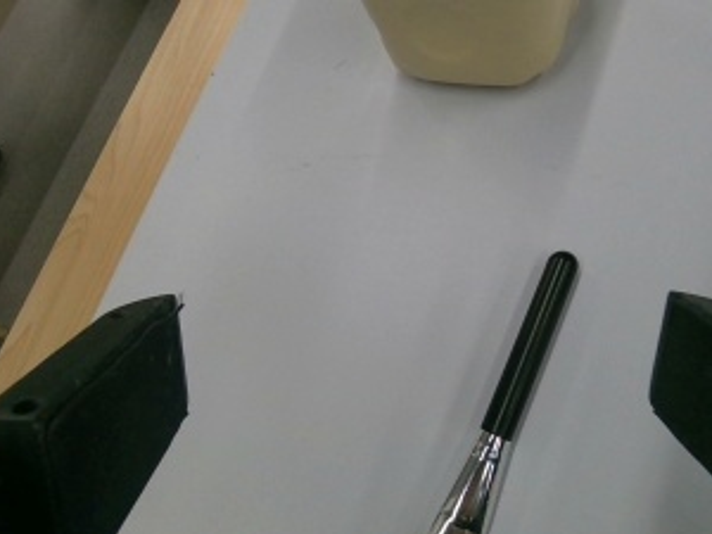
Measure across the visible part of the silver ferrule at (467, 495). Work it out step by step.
Physical size ≈ 1.6 cm
Edges: (452, 490), (495, 505)
Size in the image = sqrt((495 - 452)^2 + (505 - 490)^2) = 46 px
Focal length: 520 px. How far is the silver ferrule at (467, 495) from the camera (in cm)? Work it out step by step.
Depth = focal length * physical size / size in the image = 520 * 1.6 / 46 = 18.1 cm
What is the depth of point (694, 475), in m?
0.167
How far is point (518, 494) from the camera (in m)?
0.185
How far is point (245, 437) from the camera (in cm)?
23.4
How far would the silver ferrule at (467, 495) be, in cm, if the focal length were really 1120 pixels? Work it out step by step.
Depth = focal length * physical size / size in the image = 1120 * 1.6 / 46 = 39.0 cm
